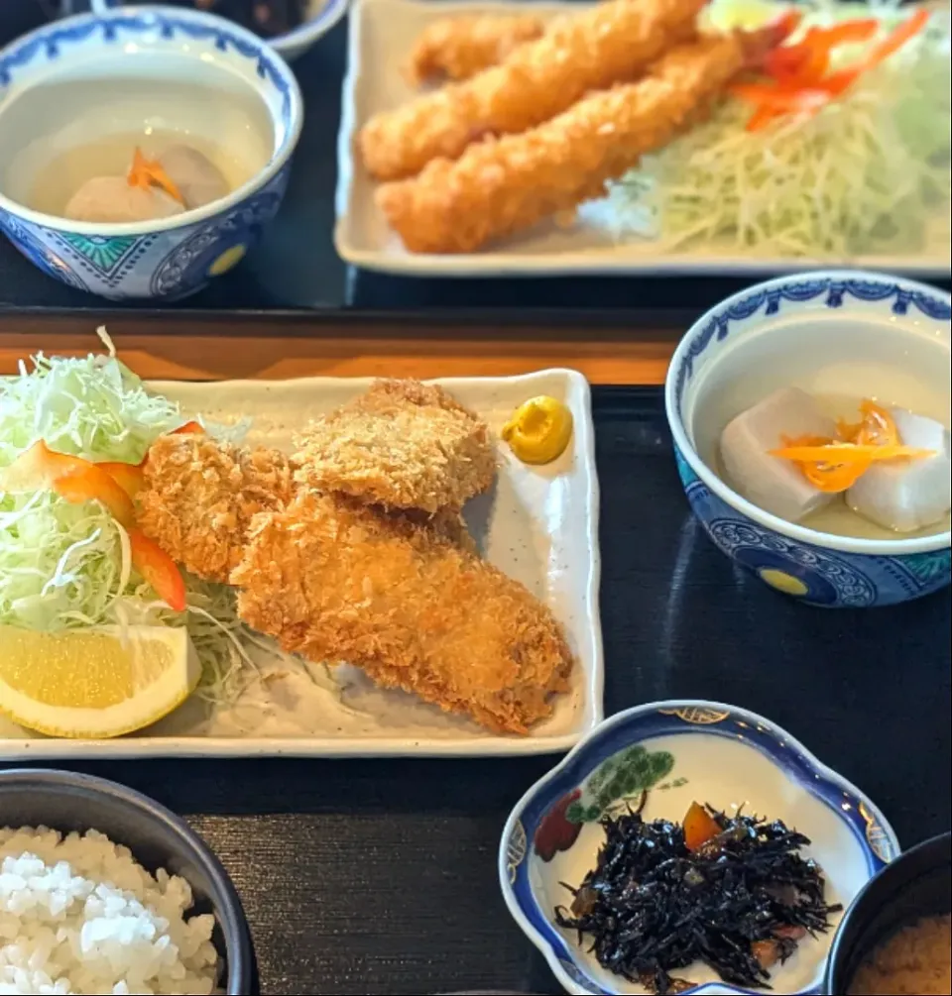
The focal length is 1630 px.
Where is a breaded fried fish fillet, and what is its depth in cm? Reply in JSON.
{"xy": [402, 610], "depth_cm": 52.5}
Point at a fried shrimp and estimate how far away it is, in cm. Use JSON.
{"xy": [559, 155], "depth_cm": 65.7}
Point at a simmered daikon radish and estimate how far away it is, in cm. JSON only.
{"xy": [767, 467], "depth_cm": 55.4}
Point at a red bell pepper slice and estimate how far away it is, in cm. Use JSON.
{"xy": [158, 570], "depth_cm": 53.7}
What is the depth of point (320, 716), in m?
0.532
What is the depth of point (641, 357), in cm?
63.0
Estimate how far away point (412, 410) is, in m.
0.572
